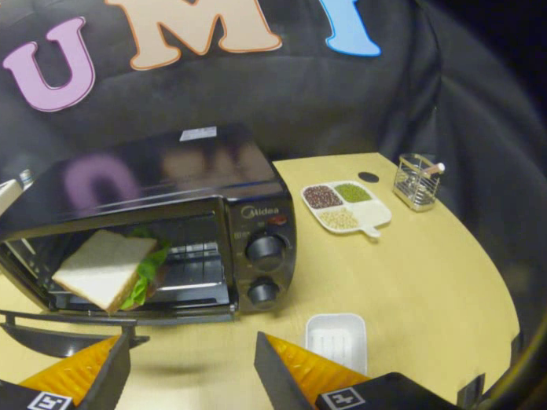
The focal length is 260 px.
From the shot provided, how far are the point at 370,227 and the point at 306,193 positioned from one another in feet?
0.523

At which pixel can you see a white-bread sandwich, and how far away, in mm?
[107, 269], 220 mm

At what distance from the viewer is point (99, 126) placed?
57.2 centimetres

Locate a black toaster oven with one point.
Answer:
(174, 236)

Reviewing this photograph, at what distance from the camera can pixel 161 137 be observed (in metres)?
0.352

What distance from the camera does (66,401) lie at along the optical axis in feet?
0.119

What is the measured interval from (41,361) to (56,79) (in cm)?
76.7

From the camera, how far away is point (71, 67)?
1.419 feet

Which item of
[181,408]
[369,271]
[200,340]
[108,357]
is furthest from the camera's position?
[369,271]

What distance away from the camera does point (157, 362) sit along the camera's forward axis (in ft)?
0.736

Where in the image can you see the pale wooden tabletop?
(433,291)

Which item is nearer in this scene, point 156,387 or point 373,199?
point 156,387

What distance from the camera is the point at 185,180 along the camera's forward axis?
217mm

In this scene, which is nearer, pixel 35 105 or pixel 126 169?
pixel 126 169

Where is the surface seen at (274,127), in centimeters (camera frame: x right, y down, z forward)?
(1.4, -24.0, 67.9)

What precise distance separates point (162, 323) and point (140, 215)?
183 mm

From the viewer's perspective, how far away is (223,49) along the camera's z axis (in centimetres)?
52.1

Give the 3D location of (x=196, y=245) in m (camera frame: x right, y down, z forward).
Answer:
(-0.103, 0.063, 0.334)

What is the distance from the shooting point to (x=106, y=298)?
0.189 m

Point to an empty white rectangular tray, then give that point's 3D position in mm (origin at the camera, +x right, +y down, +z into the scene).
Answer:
(335, 339), at (88, 176, 266)

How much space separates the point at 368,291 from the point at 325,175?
14.53 inches
